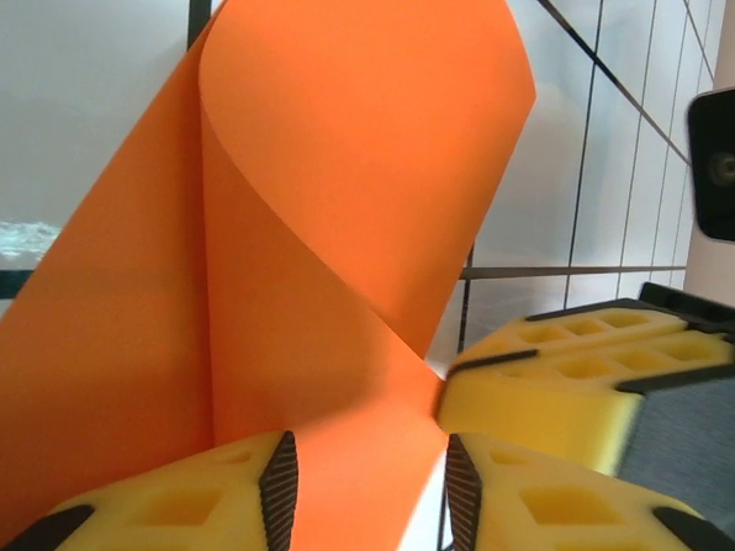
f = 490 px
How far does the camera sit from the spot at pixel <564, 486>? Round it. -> 3 inches
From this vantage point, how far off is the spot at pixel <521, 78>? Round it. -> 7 inches
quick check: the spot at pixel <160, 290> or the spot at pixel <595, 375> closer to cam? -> the spot at pixel <160, 290>
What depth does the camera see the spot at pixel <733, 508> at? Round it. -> 4 inches
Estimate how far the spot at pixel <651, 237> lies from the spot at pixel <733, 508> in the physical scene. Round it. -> 13 inches
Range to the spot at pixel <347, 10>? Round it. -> 4 inches
